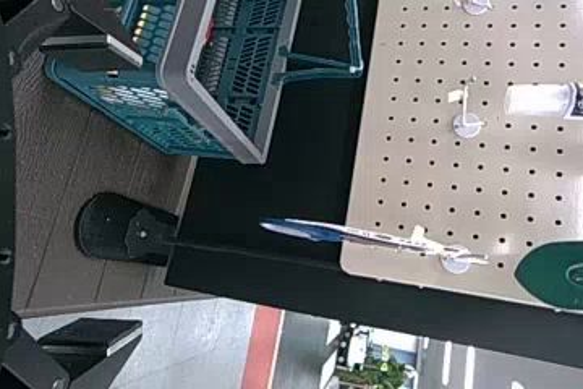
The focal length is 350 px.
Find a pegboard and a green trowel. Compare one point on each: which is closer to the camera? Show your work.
Pegboard: at (530, 185), depth ~ 41.6 cm
Green trowel: at (572, 273), depth ~ 36.3 cm
Compare the depths: 36.3 < 41.6
Closer: green trowel
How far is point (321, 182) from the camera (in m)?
0.50
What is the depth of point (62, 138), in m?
0.35
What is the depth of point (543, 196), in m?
0.41
